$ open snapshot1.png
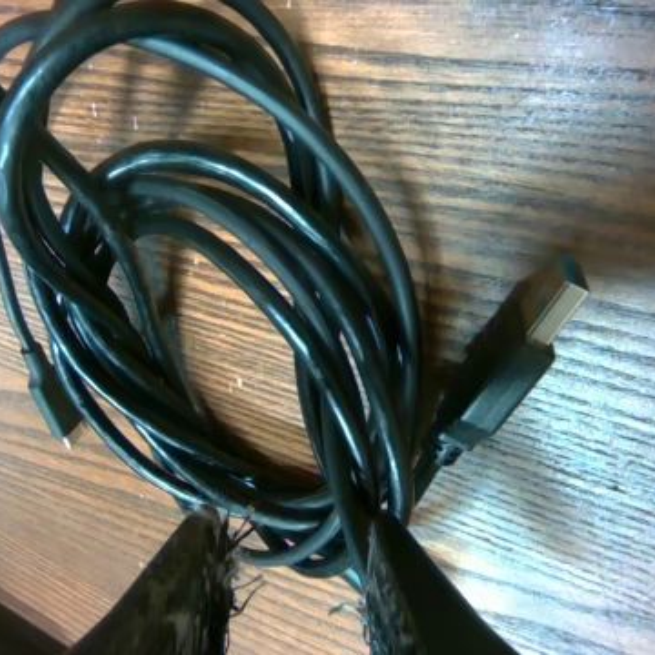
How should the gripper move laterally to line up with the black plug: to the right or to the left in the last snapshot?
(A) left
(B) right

(B)

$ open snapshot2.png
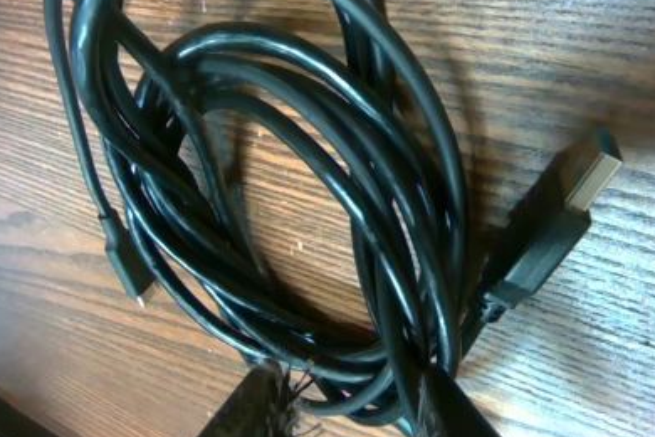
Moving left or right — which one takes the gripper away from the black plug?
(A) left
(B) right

(A)

